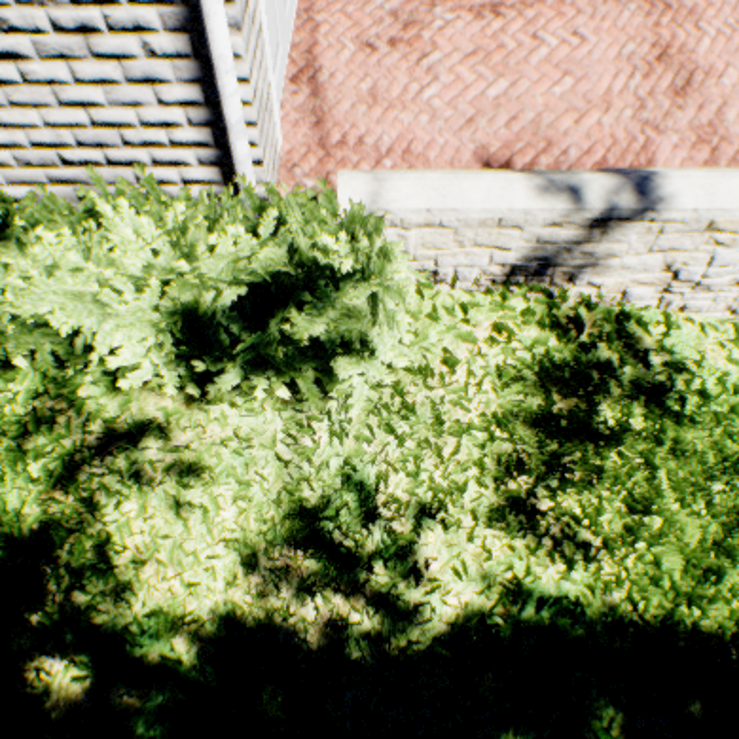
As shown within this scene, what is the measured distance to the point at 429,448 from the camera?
11.8 feet

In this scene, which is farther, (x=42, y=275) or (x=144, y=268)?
(x=42, y=275)

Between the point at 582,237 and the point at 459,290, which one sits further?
the point at 459,290

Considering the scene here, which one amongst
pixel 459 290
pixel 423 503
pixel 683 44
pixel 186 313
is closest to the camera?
pixel 186 313

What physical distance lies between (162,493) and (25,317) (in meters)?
1.25

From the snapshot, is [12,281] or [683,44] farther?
[683,44]

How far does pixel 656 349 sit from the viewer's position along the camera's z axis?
13.7ft

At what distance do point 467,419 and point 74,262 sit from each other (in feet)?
7.83

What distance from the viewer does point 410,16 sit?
19.4ft

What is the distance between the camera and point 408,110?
517 centimetres

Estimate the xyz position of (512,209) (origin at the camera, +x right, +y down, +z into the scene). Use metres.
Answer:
(0.82, -0.91, 3.66)

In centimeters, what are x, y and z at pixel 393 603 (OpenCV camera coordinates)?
(13, 136, 339)

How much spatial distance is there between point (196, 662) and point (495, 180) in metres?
3.24

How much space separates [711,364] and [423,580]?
2.49 metres

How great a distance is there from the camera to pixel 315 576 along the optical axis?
3414mm

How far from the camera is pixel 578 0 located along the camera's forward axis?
596 centimetres

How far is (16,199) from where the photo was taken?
12.1 ft

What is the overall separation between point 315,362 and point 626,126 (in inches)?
134

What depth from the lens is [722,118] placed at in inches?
201

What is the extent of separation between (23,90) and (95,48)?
485 mm

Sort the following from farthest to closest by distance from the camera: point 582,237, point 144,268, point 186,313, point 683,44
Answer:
point 683,44, point 582,237, point 186,313, point 144,268

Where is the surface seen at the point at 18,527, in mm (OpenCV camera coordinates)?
(-1936, 877, 3208)

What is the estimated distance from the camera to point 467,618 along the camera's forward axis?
11.2ft
